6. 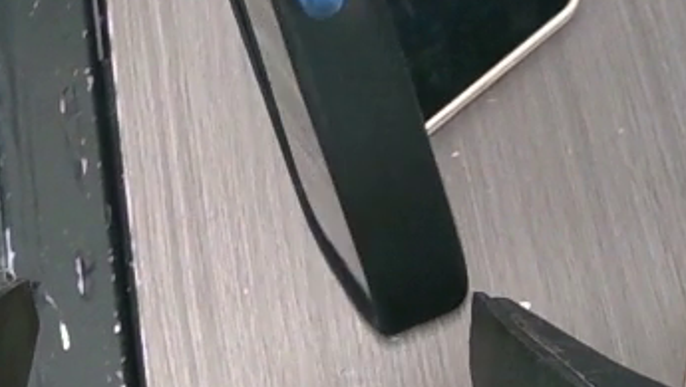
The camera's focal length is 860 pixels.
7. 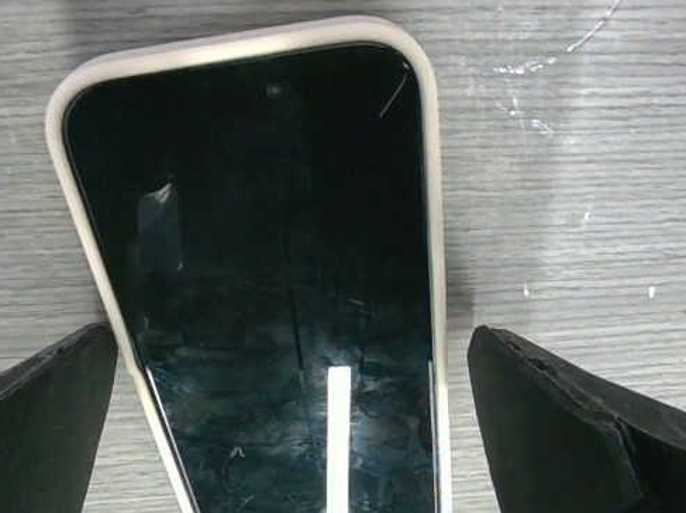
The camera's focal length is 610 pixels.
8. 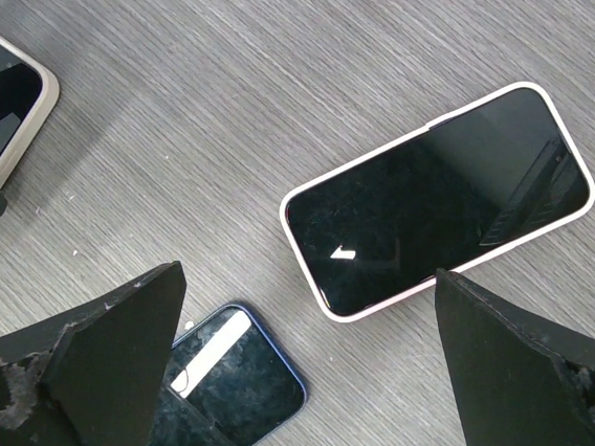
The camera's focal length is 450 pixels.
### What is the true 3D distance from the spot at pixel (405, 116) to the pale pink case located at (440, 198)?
49 mm.

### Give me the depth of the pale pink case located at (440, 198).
231 mm.

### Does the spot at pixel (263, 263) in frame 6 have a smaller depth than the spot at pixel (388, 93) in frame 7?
No.

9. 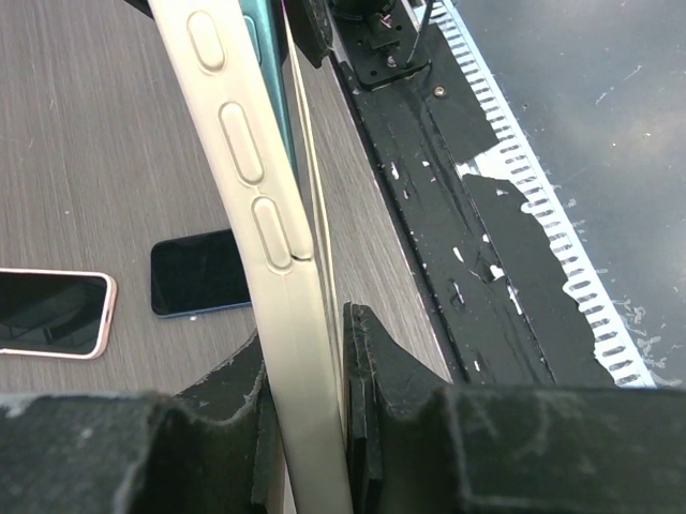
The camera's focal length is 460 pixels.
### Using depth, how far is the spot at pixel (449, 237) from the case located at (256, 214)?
336 mm.

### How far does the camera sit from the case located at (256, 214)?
79 mm.

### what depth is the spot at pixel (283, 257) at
82 mm.

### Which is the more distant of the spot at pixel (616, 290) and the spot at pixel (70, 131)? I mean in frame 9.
The spot at pixel (70, 131).

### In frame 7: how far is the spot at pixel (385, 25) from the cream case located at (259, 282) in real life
59 mm.

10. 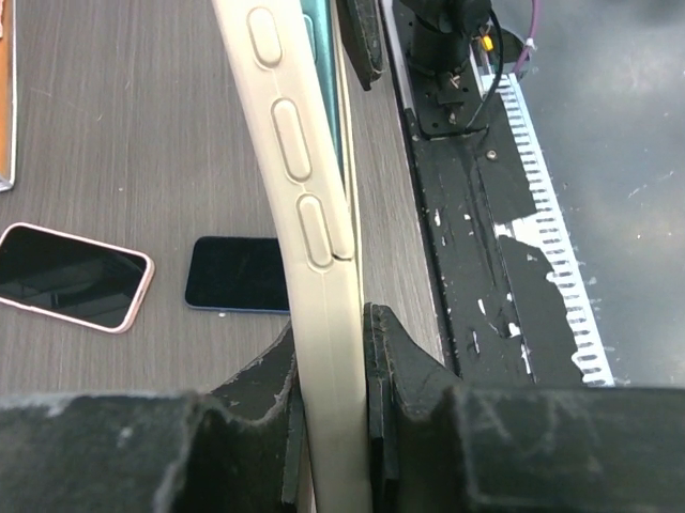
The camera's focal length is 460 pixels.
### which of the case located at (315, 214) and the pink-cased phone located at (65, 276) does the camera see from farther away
The pink-cased phone.

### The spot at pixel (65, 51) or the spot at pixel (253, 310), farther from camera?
The spot at pixel (65, 51).

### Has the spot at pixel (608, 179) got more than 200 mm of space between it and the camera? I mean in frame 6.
Yes.

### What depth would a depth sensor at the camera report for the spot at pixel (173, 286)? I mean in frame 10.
431 mm.

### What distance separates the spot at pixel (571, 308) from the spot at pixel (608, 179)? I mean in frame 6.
64 mm.

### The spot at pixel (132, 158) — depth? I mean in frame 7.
118 mm.

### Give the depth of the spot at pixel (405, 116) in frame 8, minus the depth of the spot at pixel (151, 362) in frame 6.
-189 mm.

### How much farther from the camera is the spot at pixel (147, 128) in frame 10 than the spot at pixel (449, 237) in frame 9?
98 mm.

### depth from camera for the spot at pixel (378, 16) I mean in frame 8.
248 mm.

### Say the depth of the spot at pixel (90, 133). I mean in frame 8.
270 mm.

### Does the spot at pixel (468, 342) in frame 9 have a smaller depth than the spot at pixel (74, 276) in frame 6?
Yes.

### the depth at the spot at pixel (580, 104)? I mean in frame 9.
419 mm.

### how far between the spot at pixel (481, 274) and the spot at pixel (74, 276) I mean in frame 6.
211 mm.

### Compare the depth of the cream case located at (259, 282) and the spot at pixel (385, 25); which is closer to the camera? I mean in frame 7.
The spot at pixel (385, 25).

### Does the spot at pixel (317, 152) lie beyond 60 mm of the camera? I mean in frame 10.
Yes.

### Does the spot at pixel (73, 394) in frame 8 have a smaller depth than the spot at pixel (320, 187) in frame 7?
Yes.

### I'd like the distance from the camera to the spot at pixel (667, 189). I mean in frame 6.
417 mm.

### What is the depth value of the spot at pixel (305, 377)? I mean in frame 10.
85 mm.

